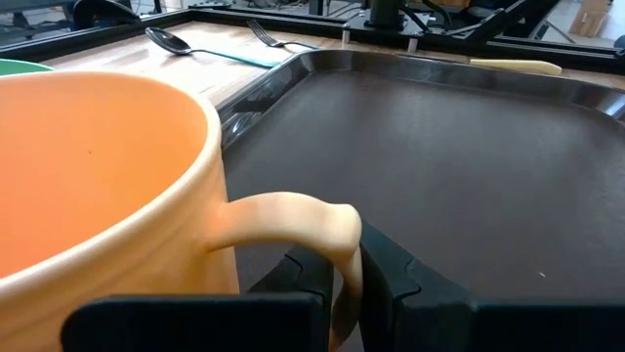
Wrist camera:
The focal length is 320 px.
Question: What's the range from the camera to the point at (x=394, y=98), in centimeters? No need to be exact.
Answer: approximately 33 cm

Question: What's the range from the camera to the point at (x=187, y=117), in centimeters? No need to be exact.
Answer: approximately 9 cm

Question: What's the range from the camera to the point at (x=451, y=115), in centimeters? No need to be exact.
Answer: approximately 30 cm

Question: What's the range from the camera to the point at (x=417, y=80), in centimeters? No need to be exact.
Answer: approximately 38 cm

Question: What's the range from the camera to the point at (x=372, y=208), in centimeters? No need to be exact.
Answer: approximately 19 cm

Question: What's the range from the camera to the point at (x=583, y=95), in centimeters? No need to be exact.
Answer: approximately 32 cm

